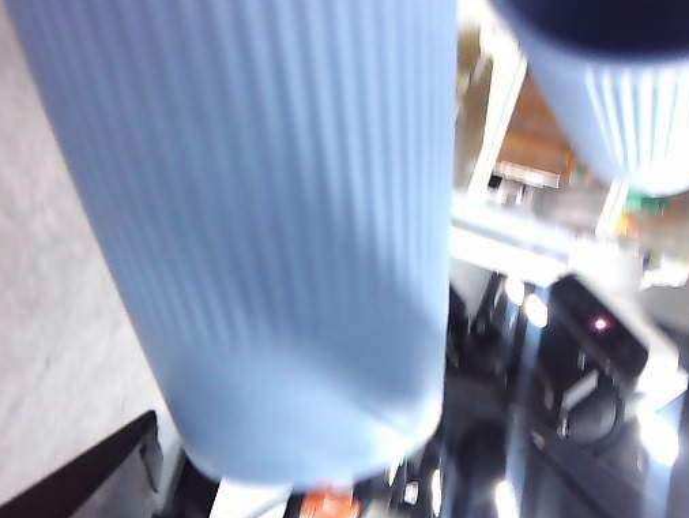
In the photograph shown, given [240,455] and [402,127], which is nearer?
[402,127]

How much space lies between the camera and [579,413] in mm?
338

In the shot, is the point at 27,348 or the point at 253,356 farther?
the point at 27,348

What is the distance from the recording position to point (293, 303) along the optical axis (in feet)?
0.28

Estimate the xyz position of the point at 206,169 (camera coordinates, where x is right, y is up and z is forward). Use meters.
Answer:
(-0.017, 0.011, 0.075)

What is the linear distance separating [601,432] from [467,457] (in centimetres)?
8.5

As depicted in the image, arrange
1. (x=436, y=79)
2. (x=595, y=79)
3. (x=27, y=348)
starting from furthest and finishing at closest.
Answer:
1. (x=27, y=348)
2. (x=595, y=79)
3. (x=436, y=79)

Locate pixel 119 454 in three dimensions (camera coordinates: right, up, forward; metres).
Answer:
(-0.038, -0.033, 0.103)

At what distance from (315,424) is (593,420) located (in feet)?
0.93

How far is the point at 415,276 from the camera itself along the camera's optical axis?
0.09 metres

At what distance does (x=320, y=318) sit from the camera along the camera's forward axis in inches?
3.51

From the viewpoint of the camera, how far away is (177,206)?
78 millimetres

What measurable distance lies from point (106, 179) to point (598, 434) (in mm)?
331

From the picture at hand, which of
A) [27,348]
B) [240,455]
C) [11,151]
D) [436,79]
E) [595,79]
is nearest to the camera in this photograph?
[436,79]

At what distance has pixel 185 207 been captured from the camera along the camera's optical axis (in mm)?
78

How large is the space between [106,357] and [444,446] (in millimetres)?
236

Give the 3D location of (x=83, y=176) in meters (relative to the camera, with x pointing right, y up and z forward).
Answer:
(-0.035, 0.011, 0.082)

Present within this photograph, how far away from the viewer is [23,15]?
7.0 cm

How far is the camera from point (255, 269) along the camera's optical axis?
83mm

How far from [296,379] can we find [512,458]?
0.158ft

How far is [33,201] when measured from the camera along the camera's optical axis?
283 mm

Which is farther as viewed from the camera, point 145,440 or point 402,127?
point 145,440
